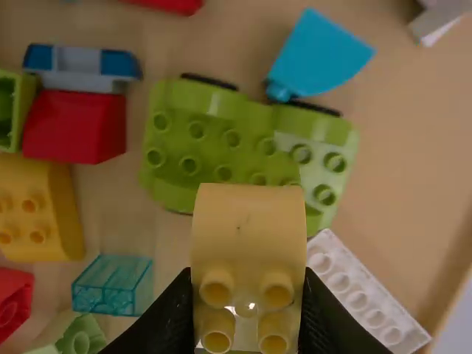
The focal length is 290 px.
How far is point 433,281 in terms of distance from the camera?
6.69 inches

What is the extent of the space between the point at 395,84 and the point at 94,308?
0.191 meters

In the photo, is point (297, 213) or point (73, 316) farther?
point (73, 316)

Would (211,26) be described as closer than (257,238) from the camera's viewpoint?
No

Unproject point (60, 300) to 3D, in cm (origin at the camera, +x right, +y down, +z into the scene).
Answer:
(-11.4, 7.6, 17.8)

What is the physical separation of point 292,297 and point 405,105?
121mm

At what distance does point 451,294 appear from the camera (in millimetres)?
168

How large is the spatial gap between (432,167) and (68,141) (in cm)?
18.0

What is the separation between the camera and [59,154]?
0.402 ft

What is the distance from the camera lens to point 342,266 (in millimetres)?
159

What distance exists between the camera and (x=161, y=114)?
125mm

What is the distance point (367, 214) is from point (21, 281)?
20.3 centimetres

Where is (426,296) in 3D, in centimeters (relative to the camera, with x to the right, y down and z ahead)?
(11.1, 7.1, 17.2)

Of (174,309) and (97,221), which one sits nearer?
(174,309)

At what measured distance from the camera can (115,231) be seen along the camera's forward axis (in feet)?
0.545

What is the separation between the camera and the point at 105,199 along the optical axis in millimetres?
161

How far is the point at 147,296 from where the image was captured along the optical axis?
0.166 m

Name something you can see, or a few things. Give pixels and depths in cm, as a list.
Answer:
- yellow block (250,224): 8.3 cm
- white brick (361,295): 16.2 cm
